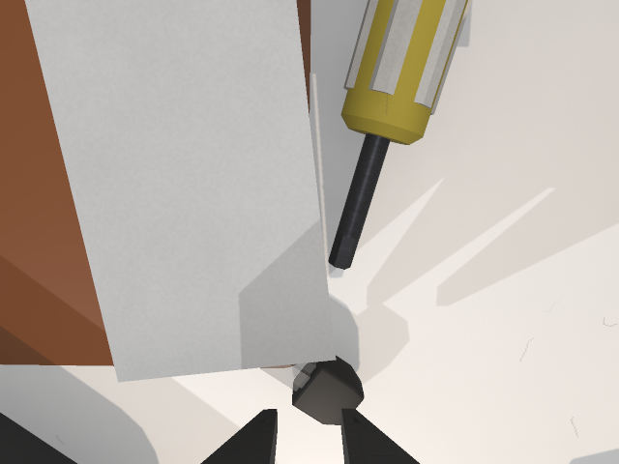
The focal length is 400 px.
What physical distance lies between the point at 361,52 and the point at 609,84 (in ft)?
0.267

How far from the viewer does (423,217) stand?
5.23 inches

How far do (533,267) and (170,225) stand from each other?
120 mm

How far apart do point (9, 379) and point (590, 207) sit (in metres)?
0.212

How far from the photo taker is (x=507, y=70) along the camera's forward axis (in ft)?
0.403

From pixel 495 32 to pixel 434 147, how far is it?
38 millimetres

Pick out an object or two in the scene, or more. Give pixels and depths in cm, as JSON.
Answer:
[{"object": "plug", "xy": [321, 388], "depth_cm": 13.0}, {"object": "block", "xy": [191, 179], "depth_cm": 7.7}, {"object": "screwdriver", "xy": [393, 93], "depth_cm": 10.1}]

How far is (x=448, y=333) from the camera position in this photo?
14.2cm

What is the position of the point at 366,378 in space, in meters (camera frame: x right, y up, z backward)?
(0.021, -0.053, -0.146)

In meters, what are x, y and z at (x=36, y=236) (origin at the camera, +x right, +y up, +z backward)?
(-0.092, -0.001, -0.134)

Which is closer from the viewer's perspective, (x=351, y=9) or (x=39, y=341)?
(x=351, y=9)

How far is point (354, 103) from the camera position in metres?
0.106

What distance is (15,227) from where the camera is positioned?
13.4cm

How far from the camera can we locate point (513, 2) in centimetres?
11.9

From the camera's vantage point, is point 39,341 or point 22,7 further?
point 39,341

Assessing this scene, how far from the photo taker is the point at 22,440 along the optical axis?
14.7cm

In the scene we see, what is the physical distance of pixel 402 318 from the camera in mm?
141
